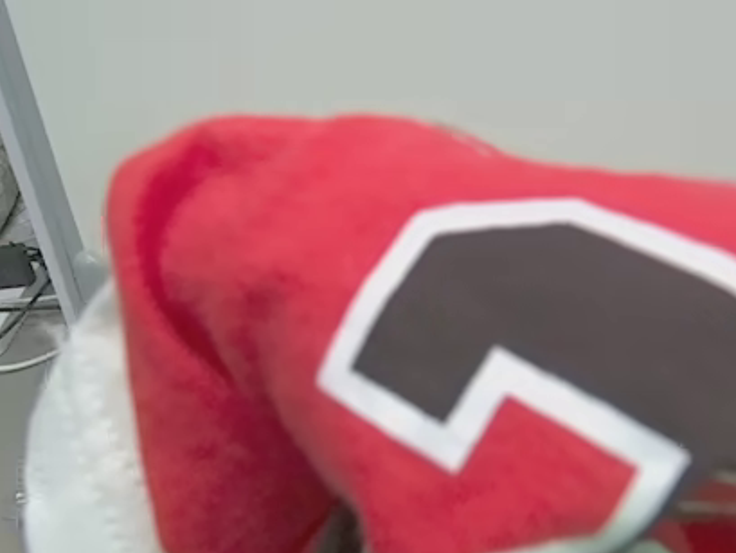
Pixel (116, 11) appears at a camera distance of 742 mm.
In camera coordinates, pixel (182, 9) has a depth of 714 mm.
Looking through the camera, pixel (661, 78) is about 572 mm away.
Pixel (290, 18) has a depth from the camera of 676 mm.
The distance separating pixel (116, 11) and pixel (54, 217) is roughly 238 mm.
